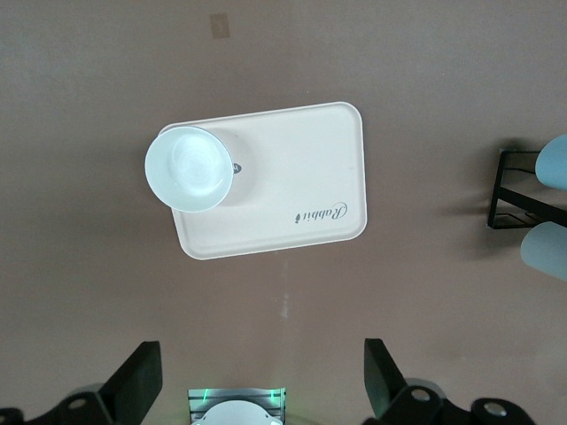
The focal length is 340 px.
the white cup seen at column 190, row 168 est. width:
12.0 cm
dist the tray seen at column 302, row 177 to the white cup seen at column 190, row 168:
17.1 cm
